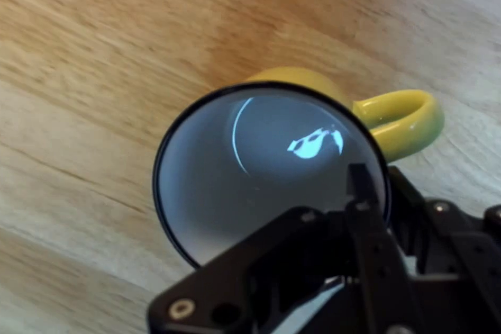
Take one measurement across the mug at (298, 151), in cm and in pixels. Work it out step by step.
Actual size ~ 13.1 cm
Edges: (153, 188), (441, 115)
Size in pixels = sqrt((441 - 153)**2 + (188 - 115)**2) = 297 px
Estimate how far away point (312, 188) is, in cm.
22.9
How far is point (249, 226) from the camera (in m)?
0.206
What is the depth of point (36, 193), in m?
0.252
